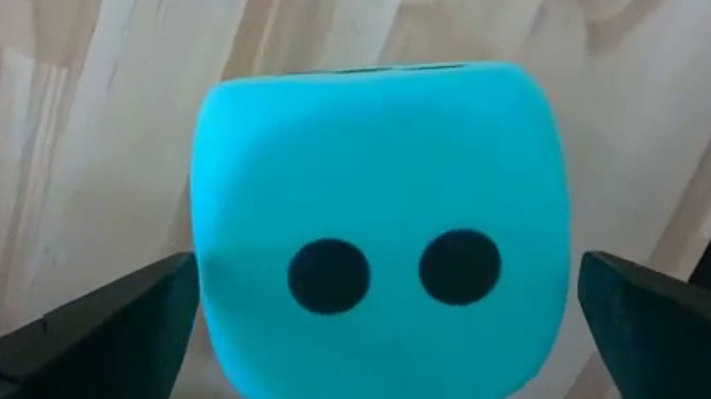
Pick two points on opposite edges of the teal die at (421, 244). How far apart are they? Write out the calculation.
True size ≈ 7.1 cm
Endpoints: (198, 261), (567, 234)
Size in pixels = √((567 - 198)² + (261 - 234)²) = 370 px
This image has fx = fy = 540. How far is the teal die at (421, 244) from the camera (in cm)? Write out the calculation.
Depth = focal length × true size / size in pixels = 540 × 7.1 / 370 = 10.4 cm
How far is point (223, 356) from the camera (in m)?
0.106
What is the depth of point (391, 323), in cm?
10.4
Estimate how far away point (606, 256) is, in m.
0.102
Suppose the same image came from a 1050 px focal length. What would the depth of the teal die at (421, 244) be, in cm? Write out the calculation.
Depth = focal length × true size / size in pixels = 1050 × 7.1 / 370 = 20.1 cm
